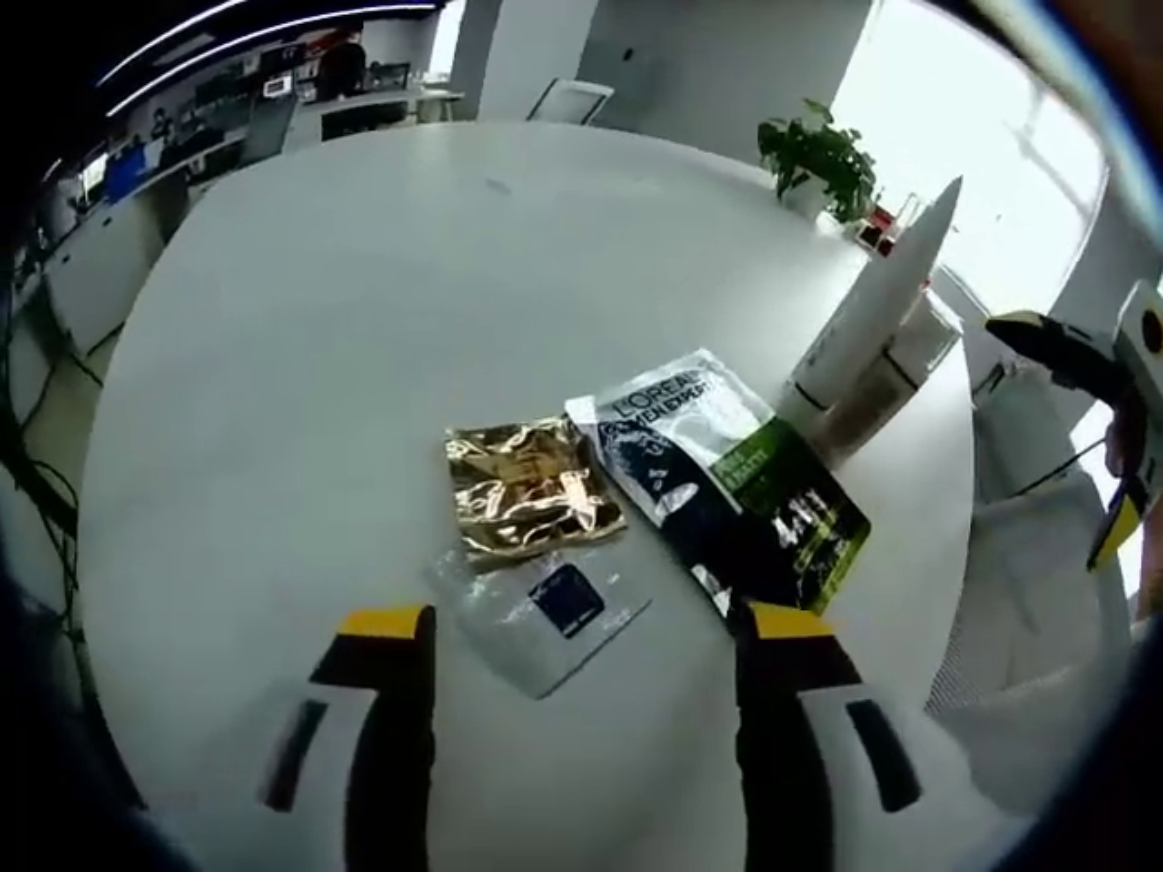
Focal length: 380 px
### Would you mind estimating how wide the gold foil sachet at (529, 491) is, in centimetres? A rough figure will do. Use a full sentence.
The gold foil sachet at (529, 491) is roughly 6 cm across.

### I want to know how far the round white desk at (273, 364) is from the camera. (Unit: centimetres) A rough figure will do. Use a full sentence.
The picture puts the round white desk at (273, 364) at a depth of 16 cm.

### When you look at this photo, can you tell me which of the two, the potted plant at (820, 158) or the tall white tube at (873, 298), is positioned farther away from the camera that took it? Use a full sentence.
For the potted plant at (820, 158) versus the tall white tube at (873, 298), the deeper object is the potted plant.

